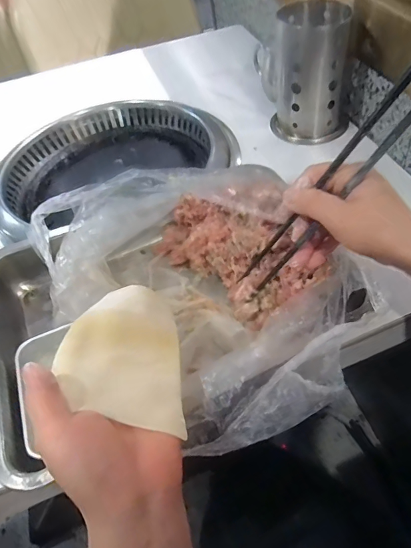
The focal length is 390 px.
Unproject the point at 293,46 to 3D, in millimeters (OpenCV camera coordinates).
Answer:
(116, -295, 513)

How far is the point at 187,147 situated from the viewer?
2.192ft

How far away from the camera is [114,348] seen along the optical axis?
0.974 ft

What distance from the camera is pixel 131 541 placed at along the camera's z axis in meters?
0.208

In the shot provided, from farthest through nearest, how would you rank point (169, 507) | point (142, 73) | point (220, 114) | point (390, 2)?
point (142, 73), point (220, 114), point (390, 2), point (169, 507)

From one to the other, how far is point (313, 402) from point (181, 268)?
0.238 m

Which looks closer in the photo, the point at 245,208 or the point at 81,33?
the point at 245,208

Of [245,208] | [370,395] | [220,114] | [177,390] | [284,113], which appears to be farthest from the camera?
[370,395]

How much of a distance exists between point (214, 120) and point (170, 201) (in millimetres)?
265

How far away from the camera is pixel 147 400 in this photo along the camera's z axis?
0.273 m

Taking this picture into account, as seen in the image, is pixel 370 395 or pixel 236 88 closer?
pixel 236 88

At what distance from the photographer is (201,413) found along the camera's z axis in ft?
0.967

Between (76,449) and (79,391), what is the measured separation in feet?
0.187

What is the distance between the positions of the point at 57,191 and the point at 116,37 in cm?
70.1

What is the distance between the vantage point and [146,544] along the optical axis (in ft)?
0.693

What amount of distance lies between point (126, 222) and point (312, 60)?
336 mm

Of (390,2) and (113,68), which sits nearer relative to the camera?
(390,2)

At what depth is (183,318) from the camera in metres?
0.418

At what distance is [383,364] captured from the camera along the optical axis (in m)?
0.984

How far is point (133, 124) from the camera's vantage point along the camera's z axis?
721 millimetres

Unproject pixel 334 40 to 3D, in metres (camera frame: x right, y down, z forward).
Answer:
(0.166, -0.298, 0.499)

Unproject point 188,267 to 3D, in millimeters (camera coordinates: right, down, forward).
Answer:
(-18, -6, 463)

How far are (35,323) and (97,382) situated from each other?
0.656ft
